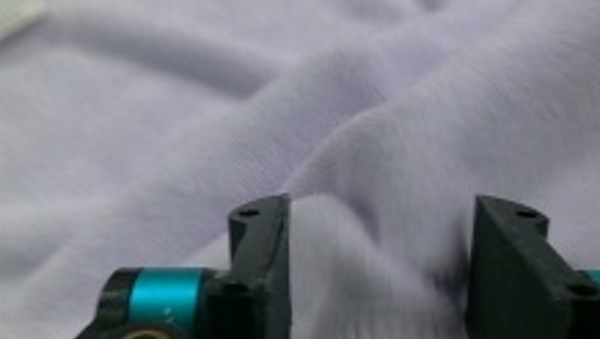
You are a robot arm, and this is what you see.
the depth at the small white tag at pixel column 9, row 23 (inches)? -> 9.9
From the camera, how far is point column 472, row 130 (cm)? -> 12.7
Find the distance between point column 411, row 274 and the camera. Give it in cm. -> 11.5
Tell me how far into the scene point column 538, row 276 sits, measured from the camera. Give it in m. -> 0.077
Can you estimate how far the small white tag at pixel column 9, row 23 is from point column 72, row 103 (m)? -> 0.055
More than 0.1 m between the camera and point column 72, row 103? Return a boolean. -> true
